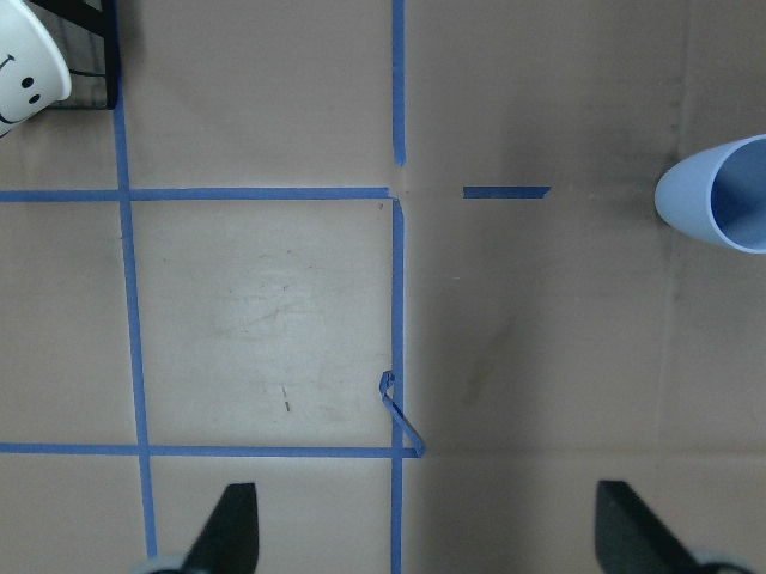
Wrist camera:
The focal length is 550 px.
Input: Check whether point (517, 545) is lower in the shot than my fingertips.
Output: yes
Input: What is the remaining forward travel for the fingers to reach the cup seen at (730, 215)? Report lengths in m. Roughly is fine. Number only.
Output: 0.29
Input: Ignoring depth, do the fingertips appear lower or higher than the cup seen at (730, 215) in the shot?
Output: lower
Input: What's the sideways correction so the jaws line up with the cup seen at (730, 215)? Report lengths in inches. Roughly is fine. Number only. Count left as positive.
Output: -10
